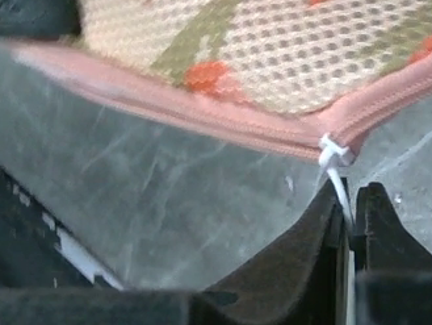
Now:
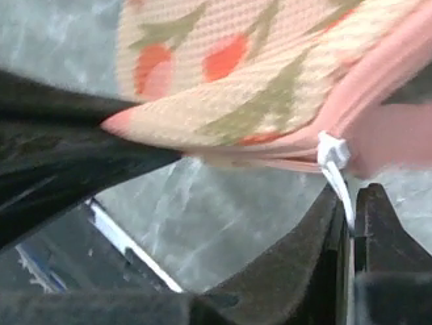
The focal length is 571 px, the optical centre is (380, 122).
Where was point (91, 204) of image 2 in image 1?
[56, 229]
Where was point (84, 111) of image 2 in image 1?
moved
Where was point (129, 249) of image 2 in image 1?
[98, 276]
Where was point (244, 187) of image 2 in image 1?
[226, 198]
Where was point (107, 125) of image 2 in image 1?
moved
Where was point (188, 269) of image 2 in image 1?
hidden
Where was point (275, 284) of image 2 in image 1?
on the gripper
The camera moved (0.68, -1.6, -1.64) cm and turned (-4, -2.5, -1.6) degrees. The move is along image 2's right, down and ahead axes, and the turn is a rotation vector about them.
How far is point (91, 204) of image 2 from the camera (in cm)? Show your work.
In image 1: (56, 229)
Lens distortion: small
Corrected for the turn = (56, 229) rotated by (4, 2.5, 1.6) degrees = (89, 178)
Disparity in y = 178 - 204 = -26 px
Pixels from centre = 178 - 122 = 56 px
Depth = (focal length × move down - pixels from centre × move ahead) / disparity = (571 × (-1.6) - 56 × (-1.64)) / (-26) = (-913.6 - (-91.84)) / (-26) = -821.76 / (-26) = 31.6 cm
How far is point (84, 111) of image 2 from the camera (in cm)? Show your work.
In image 1: it moved, so can't triangulate
Estimated depth ≈ 16.6 cm
